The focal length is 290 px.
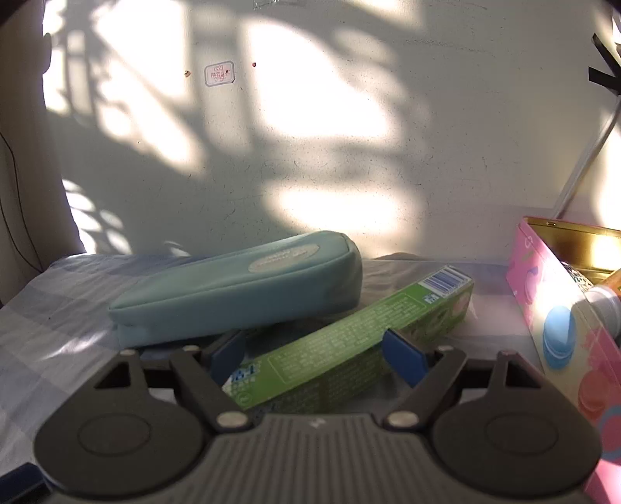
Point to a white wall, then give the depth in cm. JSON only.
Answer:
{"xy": [311, 136], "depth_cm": 26.4}

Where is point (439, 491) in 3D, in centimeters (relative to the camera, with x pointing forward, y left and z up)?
(3.5, -2.1, -3.9)

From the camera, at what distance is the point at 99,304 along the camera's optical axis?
26.4cm

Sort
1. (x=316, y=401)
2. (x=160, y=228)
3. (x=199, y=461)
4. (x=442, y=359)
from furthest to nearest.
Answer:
(x=160, y=228) → (x=316, y=401) → (x=442, y=359) → (x=199, y=461)

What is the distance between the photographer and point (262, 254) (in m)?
0.23

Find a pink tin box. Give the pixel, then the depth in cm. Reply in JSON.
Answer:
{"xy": [559, 310], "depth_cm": 14.9}

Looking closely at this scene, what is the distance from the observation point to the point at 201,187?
0.31 meters

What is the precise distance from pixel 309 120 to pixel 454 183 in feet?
0.53

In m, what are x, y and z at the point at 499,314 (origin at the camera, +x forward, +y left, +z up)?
(0.219, -0.161, -0.042)

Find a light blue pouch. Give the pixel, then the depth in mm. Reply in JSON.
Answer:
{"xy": [241, 287], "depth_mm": 185}

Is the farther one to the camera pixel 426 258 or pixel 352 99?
pixel 426 258

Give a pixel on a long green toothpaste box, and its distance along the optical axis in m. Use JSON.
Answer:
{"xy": [349, 341], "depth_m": 0.158}

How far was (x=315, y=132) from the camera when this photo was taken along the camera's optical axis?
10.30 inches

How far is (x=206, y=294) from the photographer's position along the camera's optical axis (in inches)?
7.25

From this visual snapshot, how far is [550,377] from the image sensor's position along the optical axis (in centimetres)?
14.6

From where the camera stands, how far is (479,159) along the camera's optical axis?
24.8 centimetres

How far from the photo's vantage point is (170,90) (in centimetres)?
24.5

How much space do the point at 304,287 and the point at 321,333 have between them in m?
0.04

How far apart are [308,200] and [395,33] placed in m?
0.20

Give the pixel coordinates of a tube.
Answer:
(602, 302)

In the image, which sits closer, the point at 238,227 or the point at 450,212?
the point at 450,212

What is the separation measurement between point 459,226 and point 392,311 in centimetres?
17.4
